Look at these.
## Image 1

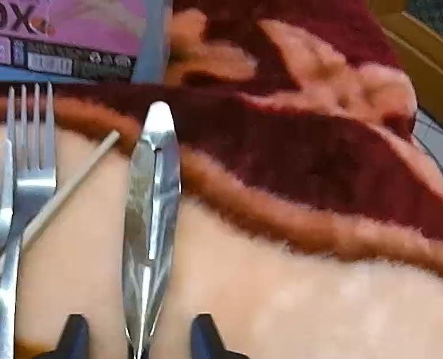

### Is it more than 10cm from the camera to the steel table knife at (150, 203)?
yep

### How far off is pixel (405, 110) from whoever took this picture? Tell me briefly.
Around 23.8cm.

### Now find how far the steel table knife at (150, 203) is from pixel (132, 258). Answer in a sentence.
It comes to 2.3cm.

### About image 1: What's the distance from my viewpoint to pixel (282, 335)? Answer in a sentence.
It's about 12.6cm away.

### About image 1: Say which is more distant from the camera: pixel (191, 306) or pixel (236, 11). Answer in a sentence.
That's pixel (236, 11).

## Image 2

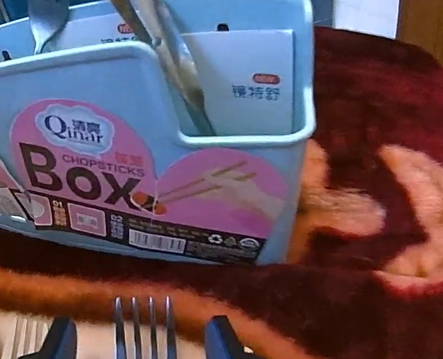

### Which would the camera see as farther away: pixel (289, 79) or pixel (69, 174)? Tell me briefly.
pixel (289, 79)

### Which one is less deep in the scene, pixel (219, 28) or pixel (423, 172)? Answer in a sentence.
Pixel (219, 28) is closer.

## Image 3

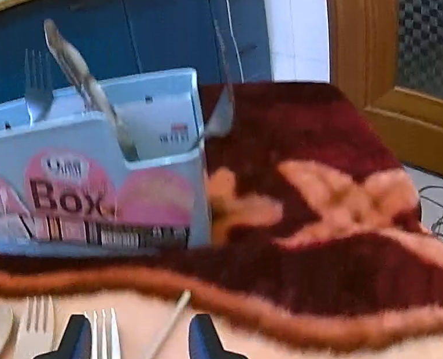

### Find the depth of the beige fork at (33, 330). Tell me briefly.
Close to 18.3cm.

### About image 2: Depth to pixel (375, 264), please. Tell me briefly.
Close to 17.9cm.

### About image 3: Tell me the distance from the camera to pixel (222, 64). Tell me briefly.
About 131.8cm from the camera.

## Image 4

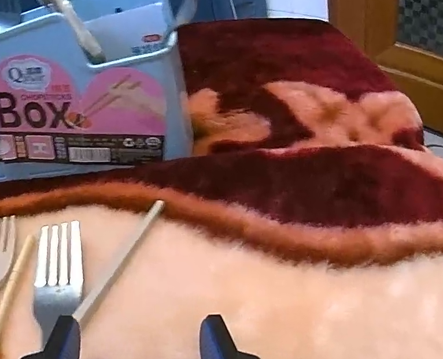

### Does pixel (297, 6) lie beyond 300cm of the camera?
nope

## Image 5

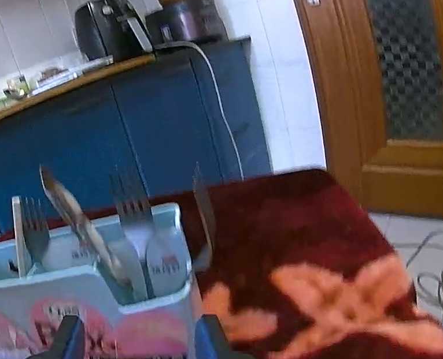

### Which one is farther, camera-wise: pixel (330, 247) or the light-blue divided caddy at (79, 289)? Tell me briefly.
Looks like pixel (330, 247).

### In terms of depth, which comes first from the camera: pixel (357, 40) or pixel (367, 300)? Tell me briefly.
Going with pixel (367, 300).

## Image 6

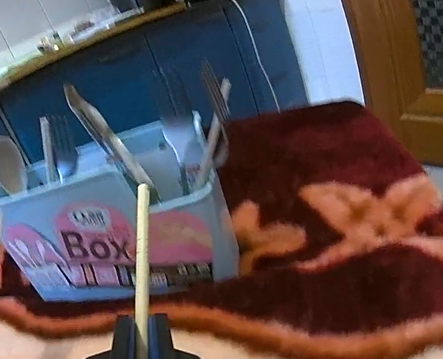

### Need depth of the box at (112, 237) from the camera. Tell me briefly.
About 23.5cm.

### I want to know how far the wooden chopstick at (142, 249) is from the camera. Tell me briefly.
Close to 13.1cm.

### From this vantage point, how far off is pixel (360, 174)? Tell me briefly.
Maybe 31.9cm.

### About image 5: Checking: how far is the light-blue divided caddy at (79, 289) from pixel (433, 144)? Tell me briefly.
138.8cm or so.

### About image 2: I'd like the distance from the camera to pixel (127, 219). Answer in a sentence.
I'd say 15.0cm.

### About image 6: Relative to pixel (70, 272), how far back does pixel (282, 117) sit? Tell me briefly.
About 24.5cm further away.

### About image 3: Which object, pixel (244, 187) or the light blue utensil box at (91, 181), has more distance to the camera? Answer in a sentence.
Pixel (244, 187) is deeper.

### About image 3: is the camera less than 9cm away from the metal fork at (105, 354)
nope

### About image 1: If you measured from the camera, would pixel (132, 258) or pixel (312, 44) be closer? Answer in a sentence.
It looks like pixel (132, 258) is nearer.

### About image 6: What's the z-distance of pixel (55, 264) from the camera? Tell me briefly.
25.3cm.

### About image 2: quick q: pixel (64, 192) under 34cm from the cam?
yep

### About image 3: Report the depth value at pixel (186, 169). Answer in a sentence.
Its depth is about 21.2cm.

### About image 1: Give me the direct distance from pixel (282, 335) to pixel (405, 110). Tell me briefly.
~19.6cm

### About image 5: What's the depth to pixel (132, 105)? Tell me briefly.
Somewhere near 103.4cm.

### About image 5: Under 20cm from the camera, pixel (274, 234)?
nope

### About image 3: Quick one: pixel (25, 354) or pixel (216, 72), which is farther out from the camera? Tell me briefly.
Probably pixel (216, 72).

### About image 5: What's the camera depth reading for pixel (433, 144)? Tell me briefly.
Roughly 120.6cm from the viewpoint.

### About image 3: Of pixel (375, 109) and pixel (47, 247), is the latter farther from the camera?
nope

